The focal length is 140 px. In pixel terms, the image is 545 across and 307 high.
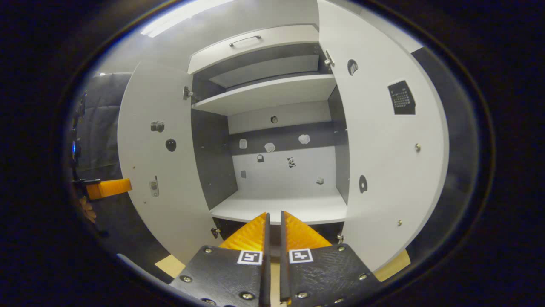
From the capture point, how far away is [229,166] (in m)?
0.645

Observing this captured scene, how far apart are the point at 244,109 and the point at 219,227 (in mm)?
602

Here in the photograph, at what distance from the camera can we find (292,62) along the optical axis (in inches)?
16.61

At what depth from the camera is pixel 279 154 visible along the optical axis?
643 mm

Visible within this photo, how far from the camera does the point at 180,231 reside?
0.973 ft

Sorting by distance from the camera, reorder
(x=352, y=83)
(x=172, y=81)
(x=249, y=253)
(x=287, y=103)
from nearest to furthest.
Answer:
(x=249, y=253)
(x=352, y=83)
(x=172, y=81)
(x=287, y=103)

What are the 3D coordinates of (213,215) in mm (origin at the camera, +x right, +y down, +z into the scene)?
(-234, 262, 452)

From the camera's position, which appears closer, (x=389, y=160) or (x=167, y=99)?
(x=389, y=160)

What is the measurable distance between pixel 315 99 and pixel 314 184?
453 mm

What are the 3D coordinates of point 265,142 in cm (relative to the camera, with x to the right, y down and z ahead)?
(-4.0, -7.9, 64.2)

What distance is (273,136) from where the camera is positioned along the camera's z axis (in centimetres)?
63.1

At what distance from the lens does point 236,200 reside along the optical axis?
0.583m

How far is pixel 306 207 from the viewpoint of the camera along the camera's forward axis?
0.496m

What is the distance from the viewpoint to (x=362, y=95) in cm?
17.6

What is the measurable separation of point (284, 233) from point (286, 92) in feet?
1.472

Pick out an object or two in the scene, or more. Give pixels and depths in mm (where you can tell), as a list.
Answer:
- dark calendar-like sticker (401, 97)
- shoe cabinet (276, 205): 534 mm

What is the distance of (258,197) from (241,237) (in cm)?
54.5

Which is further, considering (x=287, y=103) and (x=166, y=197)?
(x=287, y=103)
